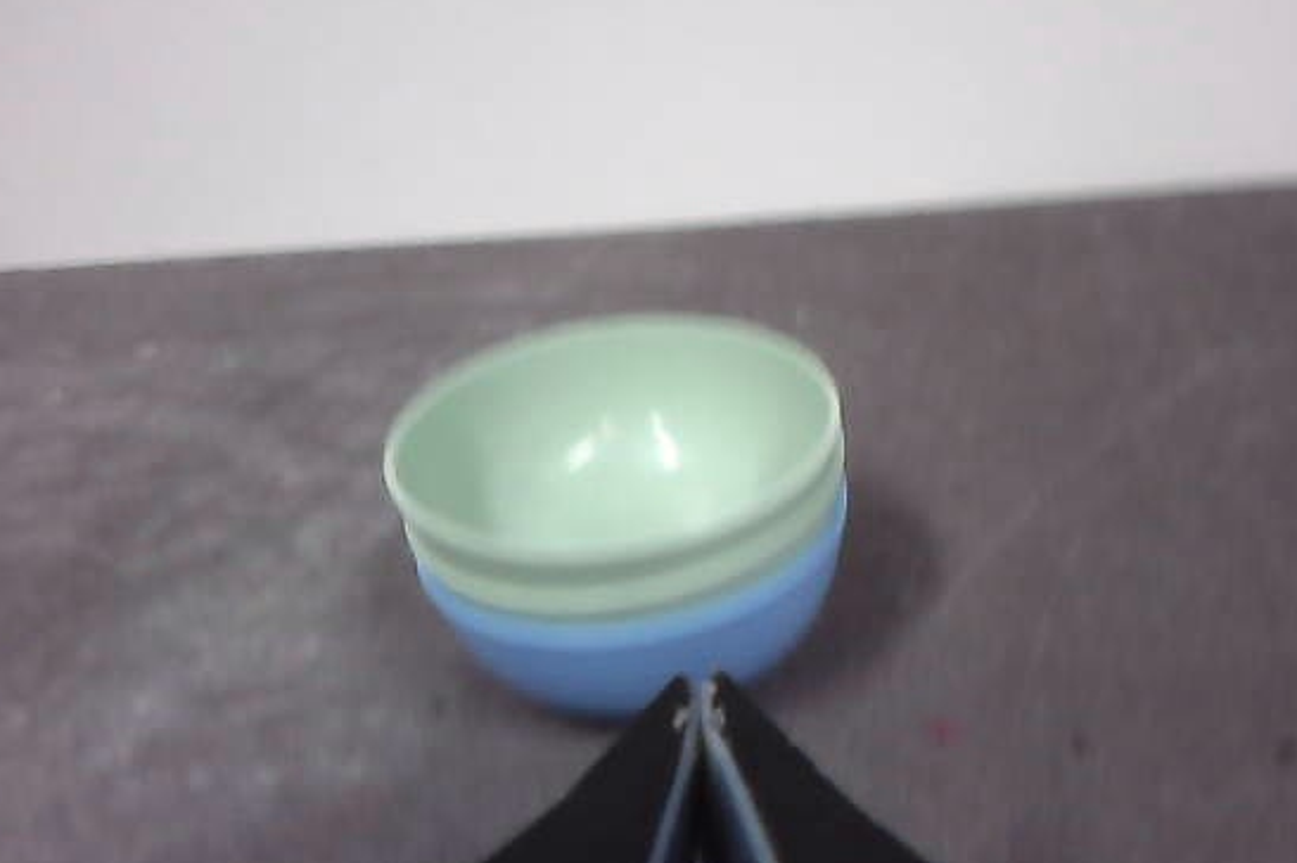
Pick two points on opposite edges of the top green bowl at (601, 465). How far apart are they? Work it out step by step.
Actual span ≈ 12.8 cm
Opposite edges: (388, 485), (839, 447)
Span in the image = √((839 − 388)² + (485 − 447)²) = 453 px
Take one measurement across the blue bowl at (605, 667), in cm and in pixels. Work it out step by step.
Actual span ≈ 10.6 cm
Opposite edges: (471, 651), (831, 580)
Span in the image = √((831 − 471)² + (651 − 580)²) = 367 px
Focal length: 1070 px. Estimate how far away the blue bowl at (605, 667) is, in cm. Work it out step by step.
Depth = focal length × actual span / span in the image = 1070 × 10.6 / 367 = 30.9 cm
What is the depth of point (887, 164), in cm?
72.7
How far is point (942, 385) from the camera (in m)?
0.500
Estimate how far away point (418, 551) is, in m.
0.300
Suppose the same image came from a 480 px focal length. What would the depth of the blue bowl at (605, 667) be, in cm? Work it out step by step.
Depth = focal length × actual span / span in the image = 480 × 10.6 / 367 = 13.9 cm
